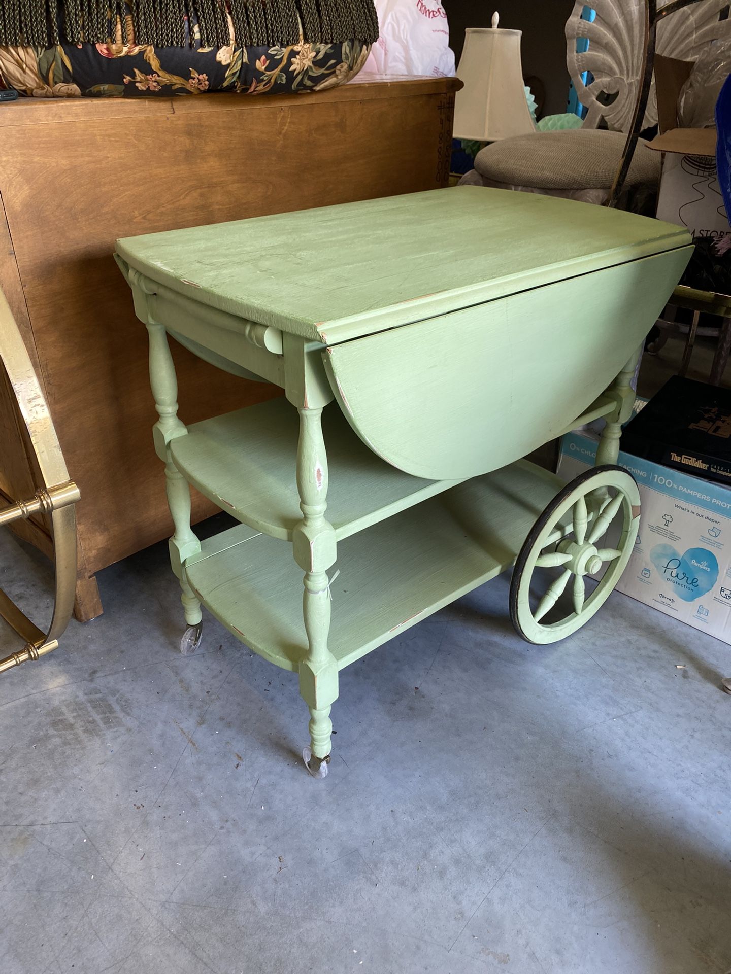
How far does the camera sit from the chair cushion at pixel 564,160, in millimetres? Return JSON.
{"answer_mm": 2411}

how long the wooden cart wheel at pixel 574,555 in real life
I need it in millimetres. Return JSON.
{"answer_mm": 327}

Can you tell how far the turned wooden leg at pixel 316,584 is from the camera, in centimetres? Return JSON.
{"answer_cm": 142.5}

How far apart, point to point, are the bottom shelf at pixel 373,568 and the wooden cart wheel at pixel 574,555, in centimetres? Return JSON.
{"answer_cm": 33.5}

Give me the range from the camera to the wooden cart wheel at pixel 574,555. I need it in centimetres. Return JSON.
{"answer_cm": 176.2}

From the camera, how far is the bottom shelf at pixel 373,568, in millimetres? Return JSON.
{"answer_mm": 1703}

